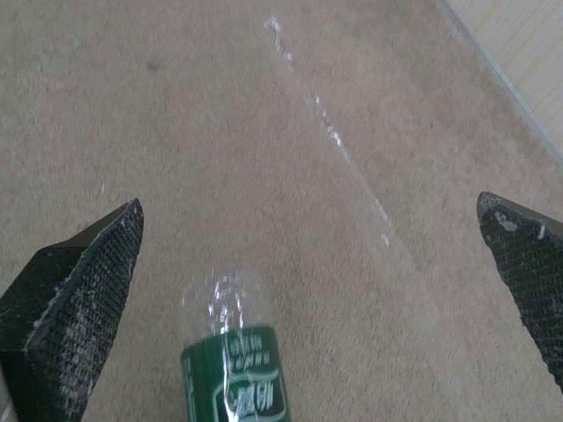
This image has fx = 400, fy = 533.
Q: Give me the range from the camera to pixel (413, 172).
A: approximately 44 centimeters
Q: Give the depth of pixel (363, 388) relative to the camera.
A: approximately 30 centimeters
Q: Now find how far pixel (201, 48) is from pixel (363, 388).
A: approximately 26 centimeters
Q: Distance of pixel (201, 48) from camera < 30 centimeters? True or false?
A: false
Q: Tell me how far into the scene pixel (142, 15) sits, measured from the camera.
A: approximately 36 centimeters
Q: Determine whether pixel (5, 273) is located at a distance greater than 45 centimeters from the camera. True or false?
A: false
